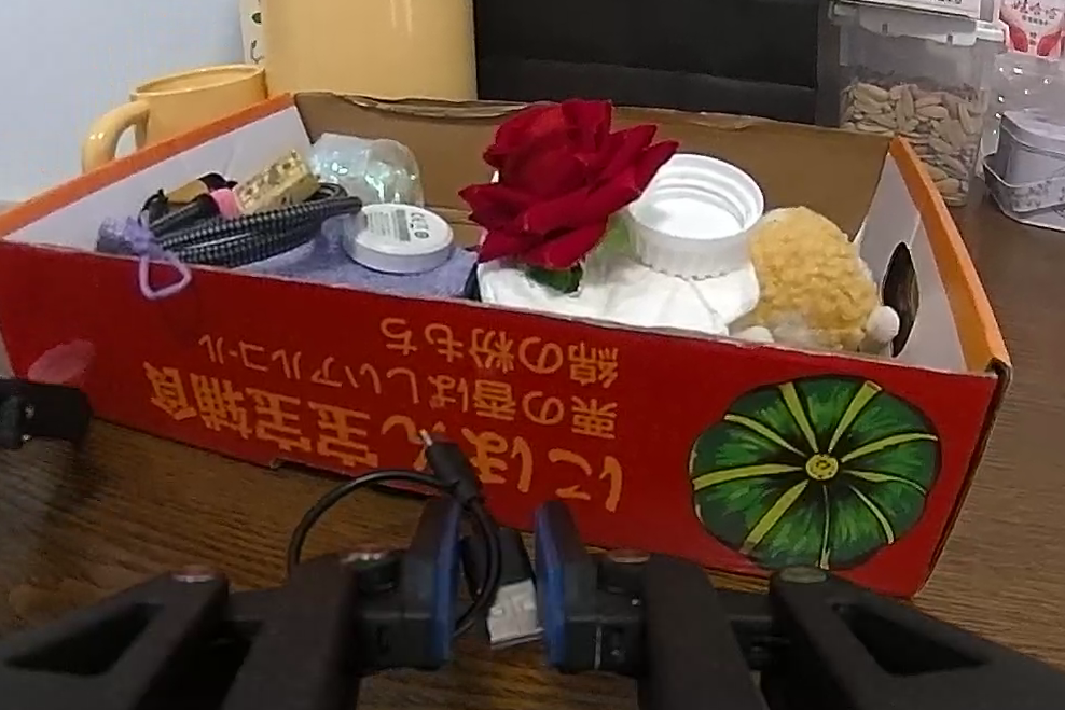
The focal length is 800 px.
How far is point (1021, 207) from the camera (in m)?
0.439
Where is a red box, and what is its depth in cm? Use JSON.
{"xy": [723, 454], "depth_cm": 18.0}
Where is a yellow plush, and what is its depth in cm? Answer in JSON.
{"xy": [814, 283], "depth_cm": 25.0}
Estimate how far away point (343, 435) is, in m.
0.220
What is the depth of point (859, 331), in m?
0.252
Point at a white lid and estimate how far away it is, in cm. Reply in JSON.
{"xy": [400, 239], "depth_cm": 28.4}
